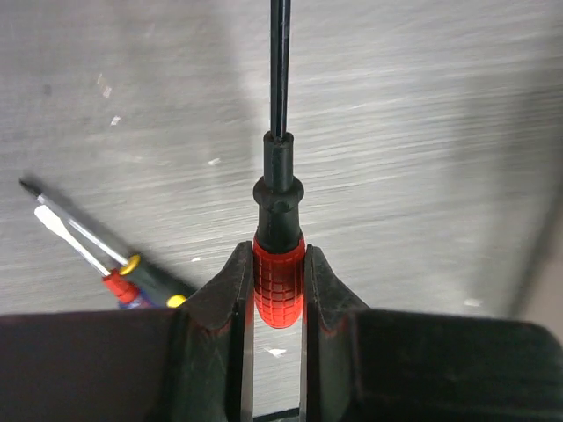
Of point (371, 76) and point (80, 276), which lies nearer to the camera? point (371, 76)
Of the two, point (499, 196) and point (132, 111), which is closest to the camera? point (132, 111)
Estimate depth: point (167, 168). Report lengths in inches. 7.6
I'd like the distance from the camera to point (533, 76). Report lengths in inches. 8.0
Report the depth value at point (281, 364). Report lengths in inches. 12.4
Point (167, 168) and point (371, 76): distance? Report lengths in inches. 4.8
